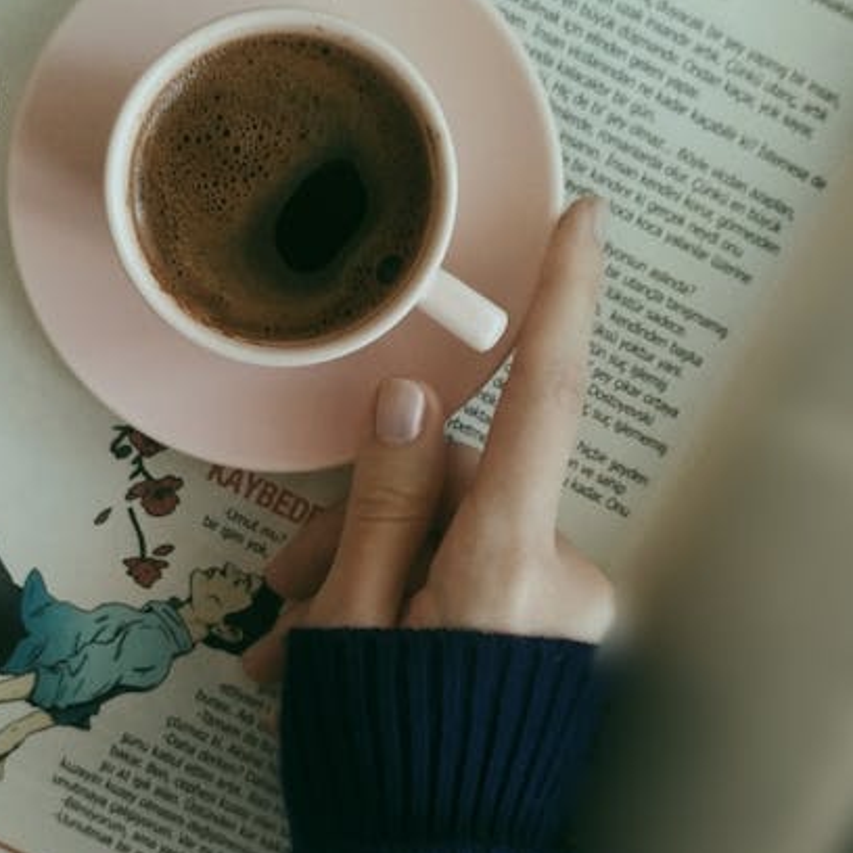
I need the width of the coffee in cup @ column 287, row 191. Report lengths in centimeters. A rough figure will do. Don't use digits. Answer: eight centimetres
